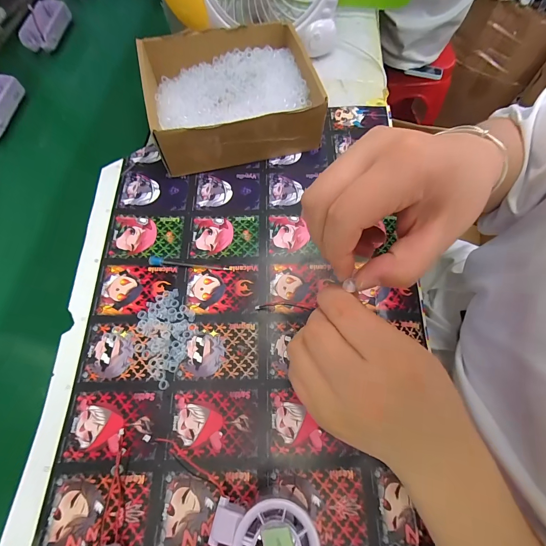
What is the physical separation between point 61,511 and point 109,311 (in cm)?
17.3

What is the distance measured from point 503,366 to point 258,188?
310 millimetres

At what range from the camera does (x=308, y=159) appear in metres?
0.405

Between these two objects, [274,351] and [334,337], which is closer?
[334,337]

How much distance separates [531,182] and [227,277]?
30.6cm

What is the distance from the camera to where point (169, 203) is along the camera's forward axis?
1.219 ft

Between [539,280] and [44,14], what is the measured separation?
0.813 m

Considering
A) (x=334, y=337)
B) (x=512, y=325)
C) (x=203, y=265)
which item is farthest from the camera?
(x=203, y=265)

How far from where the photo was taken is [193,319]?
1.027ft

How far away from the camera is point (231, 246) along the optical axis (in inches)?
13.72

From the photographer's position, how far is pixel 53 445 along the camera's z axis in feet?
0.876

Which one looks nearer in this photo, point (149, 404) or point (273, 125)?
point (149, 404)

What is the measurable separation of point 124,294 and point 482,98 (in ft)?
5.259

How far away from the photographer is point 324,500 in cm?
25.4

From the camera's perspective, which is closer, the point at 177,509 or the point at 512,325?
the point at 512,325

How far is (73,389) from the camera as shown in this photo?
0.938 feet

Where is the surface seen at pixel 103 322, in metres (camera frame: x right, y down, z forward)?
(-0.178, 0.052, 0.311)

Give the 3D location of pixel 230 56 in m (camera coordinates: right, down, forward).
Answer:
(-0.059, -0.304, 0.416)

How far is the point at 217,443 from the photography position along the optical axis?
0.271 meters

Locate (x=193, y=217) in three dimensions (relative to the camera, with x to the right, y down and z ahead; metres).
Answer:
(-0.099, -0.069, 0.366)

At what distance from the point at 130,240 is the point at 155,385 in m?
0.169

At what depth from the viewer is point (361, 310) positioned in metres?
0.162

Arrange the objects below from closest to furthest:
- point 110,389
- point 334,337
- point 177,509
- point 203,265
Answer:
1. point 334,337
2. point 177,509
3. point 110,389
4. point 203,265
